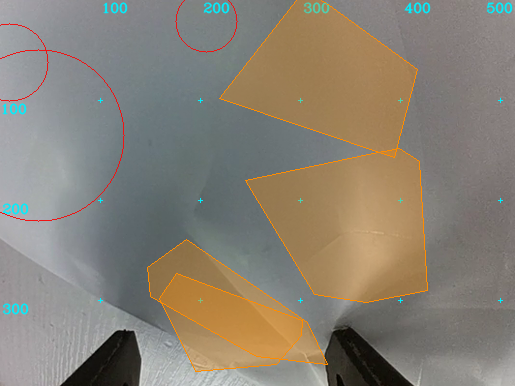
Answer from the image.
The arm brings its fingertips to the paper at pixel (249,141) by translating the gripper 0.1 inches right, 2.3 inches up and 0.7 inches forward.
